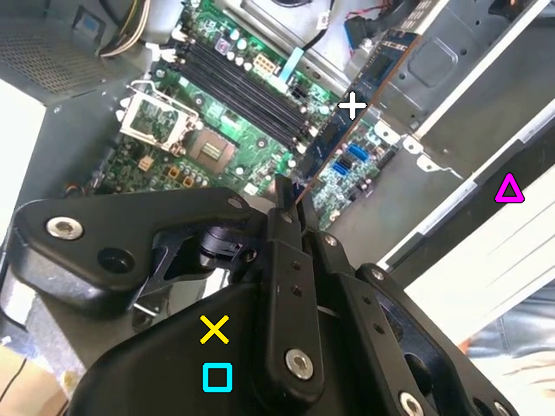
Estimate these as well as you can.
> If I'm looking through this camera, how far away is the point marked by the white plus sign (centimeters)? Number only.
14.1
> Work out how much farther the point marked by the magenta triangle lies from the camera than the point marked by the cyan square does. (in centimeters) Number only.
14.0
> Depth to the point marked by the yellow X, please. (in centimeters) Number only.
7.0
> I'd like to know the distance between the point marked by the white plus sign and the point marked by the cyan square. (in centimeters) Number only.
11.6
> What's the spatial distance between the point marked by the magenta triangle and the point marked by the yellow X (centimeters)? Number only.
20.3
